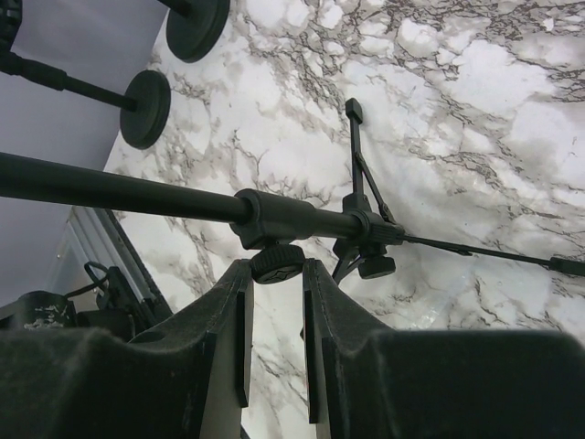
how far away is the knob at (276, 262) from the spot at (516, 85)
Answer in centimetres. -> 20.2 cm
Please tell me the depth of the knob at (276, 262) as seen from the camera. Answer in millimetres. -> 132 mm
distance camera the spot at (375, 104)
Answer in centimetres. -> 28.5 cm
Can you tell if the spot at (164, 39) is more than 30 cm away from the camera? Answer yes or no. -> yes
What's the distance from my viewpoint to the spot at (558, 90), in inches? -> 8.3 in
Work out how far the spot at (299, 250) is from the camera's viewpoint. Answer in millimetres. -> 137 mm
